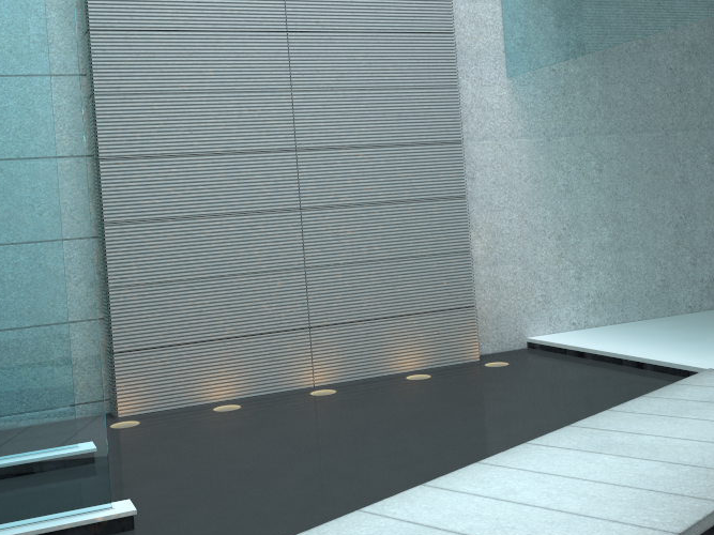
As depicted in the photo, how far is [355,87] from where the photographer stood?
5064 millimetres

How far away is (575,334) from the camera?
569cm

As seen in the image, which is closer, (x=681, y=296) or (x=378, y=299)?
(x=378, y=299)

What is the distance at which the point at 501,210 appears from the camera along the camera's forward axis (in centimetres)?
563

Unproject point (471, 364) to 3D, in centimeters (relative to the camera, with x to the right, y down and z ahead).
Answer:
(64, 54, 531)

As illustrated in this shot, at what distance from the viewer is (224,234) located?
4814 millimetres

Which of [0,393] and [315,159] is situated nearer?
[0,393]

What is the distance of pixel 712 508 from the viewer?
247 centimetres

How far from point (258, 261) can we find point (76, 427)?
2067 mm

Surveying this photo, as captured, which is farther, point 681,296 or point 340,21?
point 681,296

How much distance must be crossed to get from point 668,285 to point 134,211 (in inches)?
136

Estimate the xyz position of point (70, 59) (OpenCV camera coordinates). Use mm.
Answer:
(-866, -629, 2868)

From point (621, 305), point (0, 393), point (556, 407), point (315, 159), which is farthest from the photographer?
point (621, 305)

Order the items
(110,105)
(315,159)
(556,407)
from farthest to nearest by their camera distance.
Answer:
(315,159) → (110,105) → (556,407)

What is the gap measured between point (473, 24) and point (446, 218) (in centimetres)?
122

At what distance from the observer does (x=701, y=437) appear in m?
3.16

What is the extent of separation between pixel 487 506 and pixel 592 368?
93.6 inches

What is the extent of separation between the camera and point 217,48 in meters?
4.76

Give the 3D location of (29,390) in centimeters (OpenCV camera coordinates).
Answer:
(-96, 36, 286)

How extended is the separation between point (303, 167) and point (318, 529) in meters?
2.66

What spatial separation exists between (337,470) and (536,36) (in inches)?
117

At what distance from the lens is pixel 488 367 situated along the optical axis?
5.16 m

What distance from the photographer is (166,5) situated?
15.3ft
